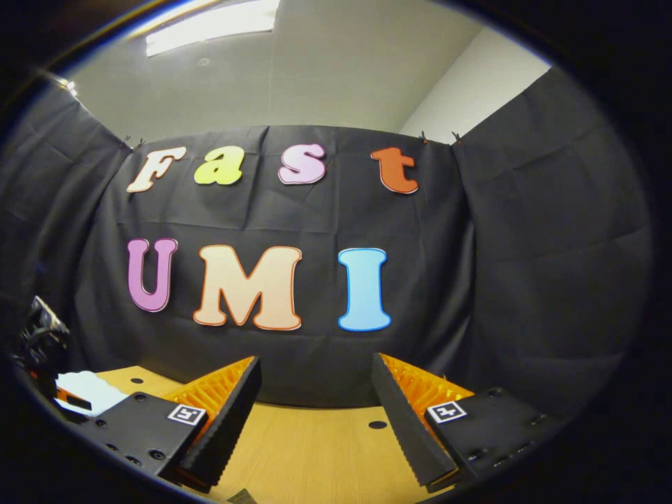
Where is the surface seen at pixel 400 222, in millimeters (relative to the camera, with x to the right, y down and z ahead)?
(242, -123, 807)

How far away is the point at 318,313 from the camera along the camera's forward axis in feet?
2.15

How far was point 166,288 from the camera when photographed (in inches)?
23.06

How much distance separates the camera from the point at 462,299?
733mm

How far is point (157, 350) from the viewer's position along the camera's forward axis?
52.9cm

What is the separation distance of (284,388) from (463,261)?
81.6cm

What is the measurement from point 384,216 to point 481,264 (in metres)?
0.44

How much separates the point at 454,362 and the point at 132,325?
1239 mm

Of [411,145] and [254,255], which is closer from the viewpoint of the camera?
[254,255]

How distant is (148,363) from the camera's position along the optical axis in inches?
20.11

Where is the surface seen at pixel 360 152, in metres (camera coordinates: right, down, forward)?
(0.118, -0.502, 0.905)

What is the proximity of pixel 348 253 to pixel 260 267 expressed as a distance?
293mm

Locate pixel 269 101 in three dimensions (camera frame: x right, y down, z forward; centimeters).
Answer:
(-63.0, -173.0, 171.0)

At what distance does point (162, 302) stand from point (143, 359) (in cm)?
30.6

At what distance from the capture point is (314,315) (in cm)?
65.3

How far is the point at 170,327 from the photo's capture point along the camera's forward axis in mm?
563

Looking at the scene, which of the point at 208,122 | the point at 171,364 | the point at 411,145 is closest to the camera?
the point at 171,364

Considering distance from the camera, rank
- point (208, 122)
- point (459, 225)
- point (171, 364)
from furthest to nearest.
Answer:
point (208, 122)
point (459, 225)
point (171, 364)

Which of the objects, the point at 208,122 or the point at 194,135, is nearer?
the point at 194,135

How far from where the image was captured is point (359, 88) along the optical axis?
5.218ft

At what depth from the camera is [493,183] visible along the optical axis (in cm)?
71.4

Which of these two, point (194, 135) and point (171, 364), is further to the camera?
point (194, 135)

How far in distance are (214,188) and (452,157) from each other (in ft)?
3.70
